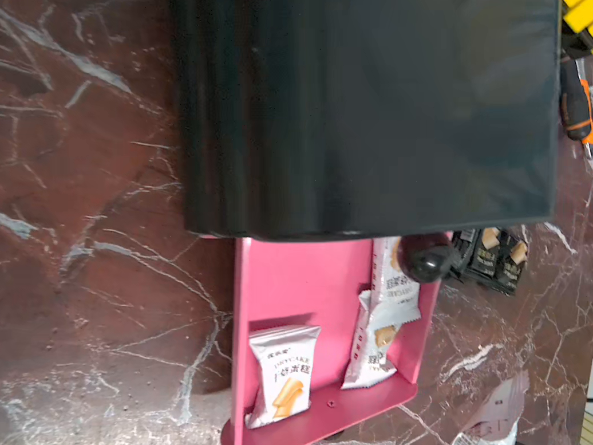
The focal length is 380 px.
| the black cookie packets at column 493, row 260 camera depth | 45.0 cm. |
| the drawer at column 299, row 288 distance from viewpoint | 27.8 cm. |
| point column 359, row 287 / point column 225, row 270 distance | 10.8 cm. |
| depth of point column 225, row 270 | 31.3 cm. |
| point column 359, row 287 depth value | 30.5 cm. |
